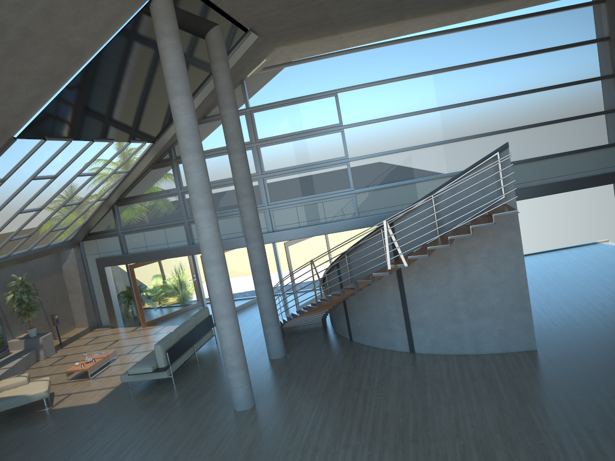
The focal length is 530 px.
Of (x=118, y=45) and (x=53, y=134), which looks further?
(x=53, y=134)

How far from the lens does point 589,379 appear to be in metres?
7.90

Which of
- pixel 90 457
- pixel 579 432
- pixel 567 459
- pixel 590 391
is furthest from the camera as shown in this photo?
pixel 90 457

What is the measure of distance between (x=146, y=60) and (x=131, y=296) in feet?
33.2

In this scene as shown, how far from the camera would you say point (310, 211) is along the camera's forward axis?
1482 centimetres

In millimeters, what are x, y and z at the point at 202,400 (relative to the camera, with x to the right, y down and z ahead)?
(-1931, 3126, 9812)

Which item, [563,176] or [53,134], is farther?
[563,176]

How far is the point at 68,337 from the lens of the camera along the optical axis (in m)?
16.8

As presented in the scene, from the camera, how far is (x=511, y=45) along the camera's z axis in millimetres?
13989

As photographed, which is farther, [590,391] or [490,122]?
[490,122]

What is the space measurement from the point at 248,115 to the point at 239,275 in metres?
4.85

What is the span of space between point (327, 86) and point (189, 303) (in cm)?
833

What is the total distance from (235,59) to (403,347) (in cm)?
762

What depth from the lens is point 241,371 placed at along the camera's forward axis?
8992 mm

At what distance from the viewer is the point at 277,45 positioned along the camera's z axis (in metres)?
13.9

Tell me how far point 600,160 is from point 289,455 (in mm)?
11737

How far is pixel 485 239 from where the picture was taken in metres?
9.19

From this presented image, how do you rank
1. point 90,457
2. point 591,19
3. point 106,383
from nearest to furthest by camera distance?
point 90,457, point 106,383, point 591,19

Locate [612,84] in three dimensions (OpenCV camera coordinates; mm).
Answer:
(8027, -3835, 14026)

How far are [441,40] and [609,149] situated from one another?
5.34m

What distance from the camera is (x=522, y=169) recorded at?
14.3m

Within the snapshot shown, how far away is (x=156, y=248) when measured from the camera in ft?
53.0

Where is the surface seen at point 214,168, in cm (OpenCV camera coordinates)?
(-265, -176, 1519)
